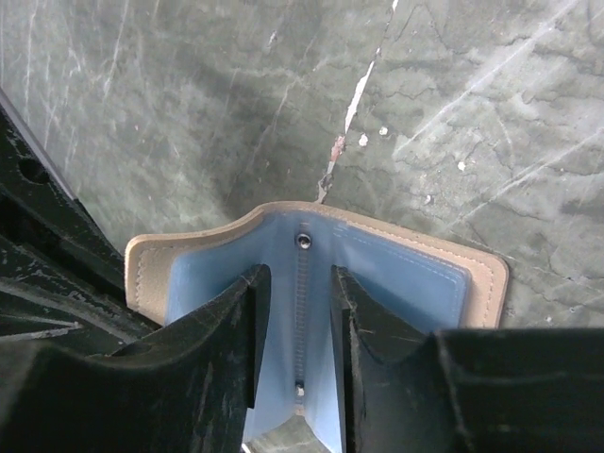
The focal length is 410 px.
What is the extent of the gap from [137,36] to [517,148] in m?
0.217

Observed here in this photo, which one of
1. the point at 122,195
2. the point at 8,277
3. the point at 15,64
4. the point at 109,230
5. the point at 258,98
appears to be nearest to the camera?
the point at 8,277

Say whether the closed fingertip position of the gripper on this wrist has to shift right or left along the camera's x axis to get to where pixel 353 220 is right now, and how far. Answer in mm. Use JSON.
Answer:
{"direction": "right", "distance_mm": 20}

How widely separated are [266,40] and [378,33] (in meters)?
0.054

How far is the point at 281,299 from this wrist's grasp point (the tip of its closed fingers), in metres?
0.015

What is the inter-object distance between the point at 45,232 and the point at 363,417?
0.109 meters

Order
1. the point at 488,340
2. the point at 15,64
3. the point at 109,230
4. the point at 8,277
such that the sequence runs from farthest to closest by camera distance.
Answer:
the point at 15,64, the point at 109,230, the point at 8,277, the point at 488,340

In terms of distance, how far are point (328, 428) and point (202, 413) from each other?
0.112 metres

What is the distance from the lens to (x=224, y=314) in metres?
0.096

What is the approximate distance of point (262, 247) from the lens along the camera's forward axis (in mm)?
142

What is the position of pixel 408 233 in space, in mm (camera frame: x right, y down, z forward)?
(35, 2, 134)

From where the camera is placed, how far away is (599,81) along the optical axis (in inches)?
3.58

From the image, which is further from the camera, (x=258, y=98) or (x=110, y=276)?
(x=258, y=98)

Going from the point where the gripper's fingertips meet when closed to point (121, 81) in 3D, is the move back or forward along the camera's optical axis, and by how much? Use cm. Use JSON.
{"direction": "forward", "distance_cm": 11.2}

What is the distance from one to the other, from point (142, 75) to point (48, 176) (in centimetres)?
12.9

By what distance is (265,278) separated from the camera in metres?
0.142

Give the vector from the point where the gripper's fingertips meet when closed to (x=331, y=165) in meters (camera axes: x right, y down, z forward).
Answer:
(0.012, -0.041, 0.004)

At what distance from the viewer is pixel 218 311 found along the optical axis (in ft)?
0.324

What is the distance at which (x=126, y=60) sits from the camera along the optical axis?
0.819 ft

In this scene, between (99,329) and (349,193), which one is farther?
(349,193)

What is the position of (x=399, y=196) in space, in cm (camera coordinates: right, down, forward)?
(3.2, -1.0, 13.5)

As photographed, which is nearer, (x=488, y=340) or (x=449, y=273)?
(x=488, y=340)

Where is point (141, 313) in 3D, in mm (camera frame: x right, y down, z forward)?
(-49, 26, 125)

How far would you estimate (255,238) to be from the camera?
0.137 meters

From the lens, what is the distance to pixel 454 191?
0.121m

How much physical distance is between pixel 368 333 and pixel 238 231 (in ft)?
0.212

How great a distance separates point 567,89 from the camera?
0.096m
